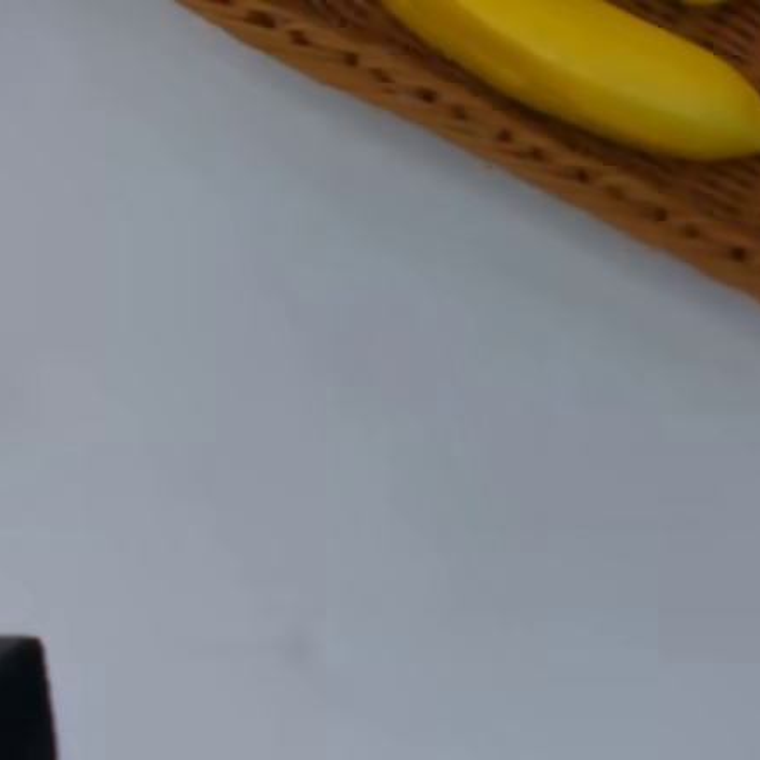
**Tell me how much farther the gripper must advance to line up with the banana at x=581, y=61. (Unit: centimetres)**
24.6

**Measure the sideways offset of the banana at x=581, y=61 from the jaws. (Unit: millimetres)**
right 41

